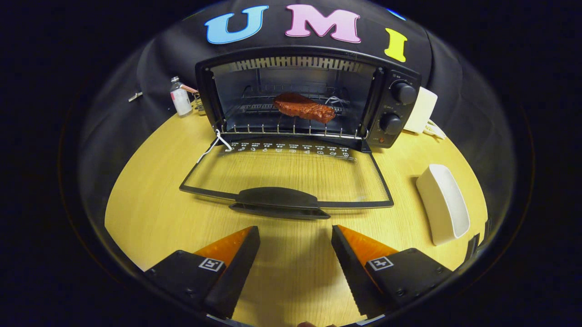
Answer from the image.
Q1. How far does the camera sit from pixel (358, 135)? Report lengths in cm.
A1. 22 centimetres

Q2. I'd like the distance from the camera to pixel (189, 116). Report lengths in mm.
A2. 371 millimetres

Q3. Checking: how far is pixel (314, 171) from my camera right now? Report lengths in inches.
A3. 8 inches

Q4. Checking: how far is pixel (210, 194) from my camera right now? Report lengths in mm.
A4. 148 millimetres

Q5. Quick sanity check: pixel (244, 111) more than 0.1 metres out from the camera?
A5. yes

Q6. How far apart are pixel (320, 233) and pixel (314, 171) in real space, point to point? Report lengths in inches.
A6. 4 inches

